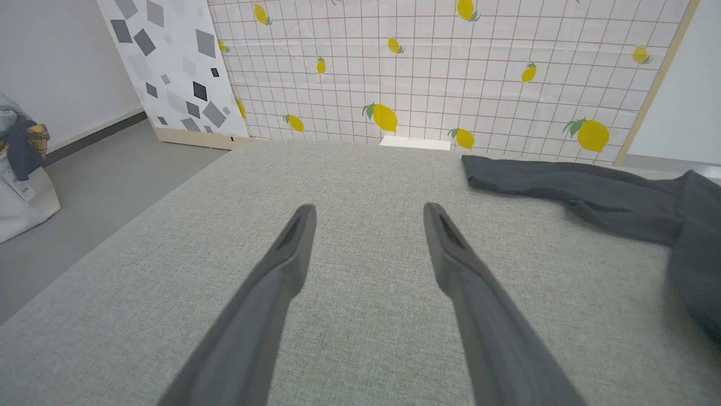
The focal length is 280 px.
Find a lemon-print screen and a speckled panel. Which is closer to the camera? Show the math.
Lemon-print screen: at (450, 68), depth ≈ 77.3 cm
Speckled panel: at (175, 68), depth ≈ 105.8 cm
Comparison: 77.3 < 105.8
Closer: lemon-print screen
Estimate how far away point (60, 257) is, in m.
0.77
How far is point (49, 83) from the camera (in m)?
1.20
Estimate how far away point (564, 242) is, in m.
0.23
